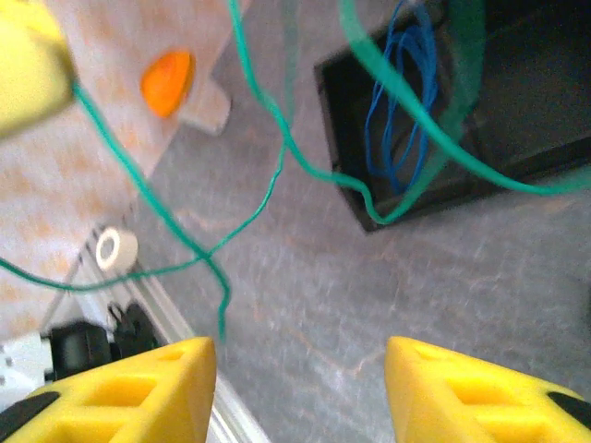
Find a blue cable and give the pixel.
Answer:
(430, 81)

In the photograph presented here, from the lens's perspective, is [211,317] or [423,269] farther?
[211,317]

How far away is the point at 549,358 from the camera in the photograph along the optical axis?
280 mm

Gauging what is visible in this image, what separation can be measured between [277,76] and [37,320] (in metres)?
0.680

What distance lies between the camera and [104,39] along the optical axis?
559 millimetres

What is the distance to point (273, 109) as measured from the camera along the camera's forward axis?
50.9 centimetres

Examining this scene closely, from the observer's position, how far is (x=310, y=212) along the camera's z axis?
0.435 metres

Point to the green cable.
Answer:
[222,305]

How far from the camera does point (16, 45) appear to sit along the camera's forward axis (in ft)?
0.279

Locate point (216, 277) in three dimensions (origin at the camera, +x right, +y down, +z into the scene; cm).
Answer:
(-11.3, 8.1, 49.4)

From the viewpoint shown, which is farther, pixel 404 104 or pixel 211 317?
pixel 211 317

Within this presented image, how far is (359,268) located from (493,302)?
12.9 cm

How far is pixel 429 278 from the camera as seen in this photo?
13.50 inches

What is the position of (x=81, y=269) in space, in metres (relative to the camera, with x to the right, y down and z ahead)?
(-0.422, 0.098, 0.695)

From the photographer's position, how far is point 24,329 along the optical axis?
28.25 inches

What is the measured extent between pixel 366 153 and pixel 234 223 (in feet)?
0.681

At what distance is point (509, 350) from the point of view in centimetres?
29.5

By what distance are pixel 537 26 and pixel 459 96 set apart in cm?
14.1

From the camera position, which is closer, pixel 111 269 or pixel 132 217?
pixel 111 269

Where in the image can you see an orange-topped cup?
(171,88)
